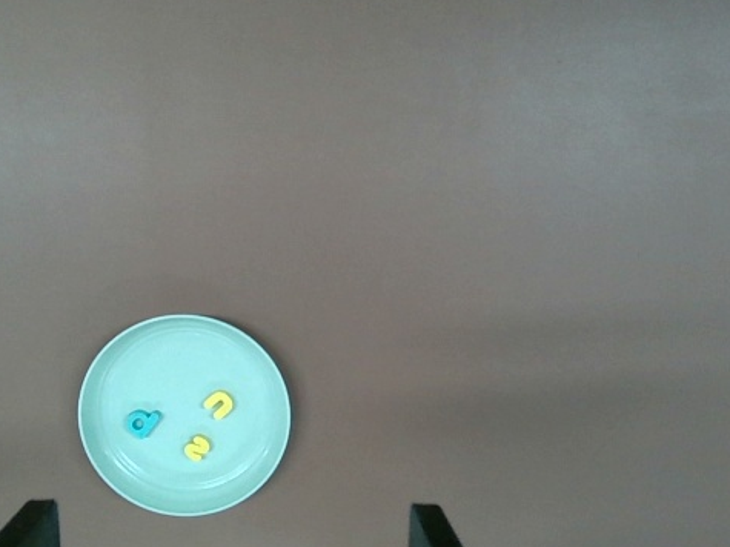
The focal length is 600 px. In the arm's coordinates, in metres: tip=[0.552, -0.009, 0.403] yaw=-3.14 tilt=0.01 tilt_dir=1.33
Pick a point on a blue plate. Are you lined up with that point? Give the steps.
Blue plate: pixel (180, 458)
Spot straight below the gripper: (265, 307)
Gap right in the picture ~ -0.084 m
Gap up in the picture ~ -0.148 m
Picture right, in the arm's axes = (cos(yaw), sin(yaw)) = (cos(-3.14), sin(-3.14)) = (-1.000, -0.002)
Picture up, in the arm's axes = (-sin(yaw), cos(yaw)) = (0.002, -1.000)
Move = gap right * picture right + gap up * picture up = -0.084 * (-1.000, -0.002) + (-0.148) * (0.002, -1.000) = (0.084, 0.148) m
Goal = tip + move = (0.552, -0.009) + (0.084, 0.148) = (0.636, 0.139) m
Length of the move = sqrt(0.084**2 + 0.148**2) = 0.170 m
Lined up (within 0.02 m)? 0.170 >= 0.02, so no
